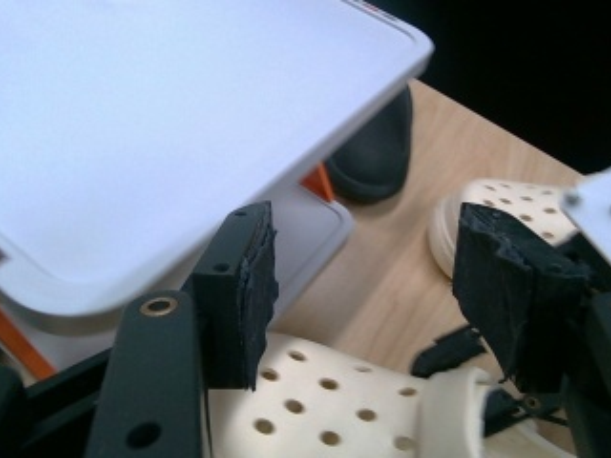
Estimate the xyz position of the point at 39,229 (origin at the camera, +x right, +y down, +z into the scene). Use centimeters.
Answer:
(-7.3, 0.0, 11.7)

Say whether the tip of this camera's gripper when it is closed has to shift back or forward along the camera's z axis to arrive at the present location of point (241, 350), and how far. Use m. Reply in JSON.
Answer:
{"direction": "back", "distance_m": 0.034}

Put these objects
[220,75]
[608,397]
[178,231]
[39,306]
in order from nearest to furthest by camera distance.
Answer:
[608,397]
[39,306]
[178,231]
[220,75]

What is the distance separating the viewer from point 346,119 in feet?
0.567

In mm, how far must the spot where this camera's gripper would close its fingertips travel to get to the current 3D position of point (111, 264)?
68

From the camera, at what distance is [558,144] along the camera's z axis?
2.630 ft

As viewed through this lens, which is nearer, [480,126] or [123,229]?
[123,229]

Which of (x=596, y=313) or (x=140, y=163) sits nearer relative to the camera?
(x=596, y=313)

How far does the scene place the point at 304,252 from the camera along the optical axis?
32.9 centimetres

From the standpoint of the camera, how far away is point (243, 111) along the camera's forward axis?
168 millimetres

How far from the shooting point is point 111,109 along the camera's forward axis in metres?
0.154

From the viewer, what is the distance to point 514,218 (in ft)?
0.302

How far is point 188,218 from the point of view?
0.130 metres

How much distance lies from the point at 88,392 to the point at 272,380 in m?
0.148

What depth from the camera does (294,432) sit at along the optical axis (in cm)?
19.4

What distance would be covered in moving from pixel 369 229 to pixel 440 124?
0.216 metres

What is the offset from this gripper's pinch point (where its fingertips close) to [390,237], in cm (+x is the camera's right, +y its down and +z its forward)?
(6.2, 0.6, 26.0)

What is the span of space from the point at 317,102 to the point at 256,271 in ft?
0.380

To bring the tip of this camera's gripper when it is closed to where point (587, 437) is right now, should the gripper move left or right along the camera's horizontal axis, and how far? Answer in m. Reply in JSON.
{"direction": "right", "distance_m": 0.029}

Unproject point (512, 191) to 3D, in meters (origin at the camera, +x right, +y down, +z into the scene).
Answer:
(0.177, -0.032, 0.346)

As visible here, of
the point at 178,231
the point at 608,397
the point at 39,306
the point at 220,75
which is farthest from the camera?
the point at 220,75

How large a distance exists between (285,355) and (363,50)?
0.167m

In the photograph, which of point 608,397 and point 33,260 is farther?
point 33,260

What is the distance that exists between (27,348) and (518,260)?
0.217m

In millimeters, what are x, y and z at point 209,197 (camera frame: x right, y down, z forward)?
(-31, -10, 137)

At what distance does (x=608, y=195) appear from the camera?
0.154 meters

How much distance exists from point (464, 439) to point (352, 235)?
212 millimetres
